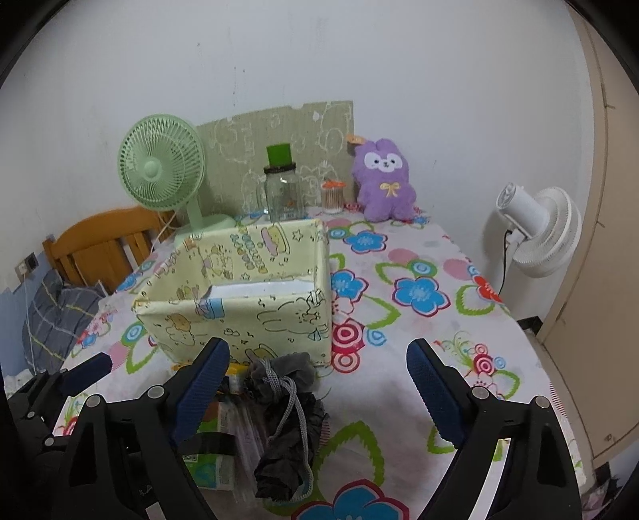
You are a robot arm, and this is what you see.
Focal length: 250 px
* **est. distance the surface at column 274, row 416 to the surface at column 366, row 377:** 10 cm.
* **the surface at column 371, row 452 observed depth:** 16 cm.
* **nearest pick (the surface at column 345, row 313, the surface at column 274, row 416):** The surface at column 274, row 416.
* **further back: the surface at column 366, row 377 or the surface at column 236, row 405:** The surface at column 366, row 377.
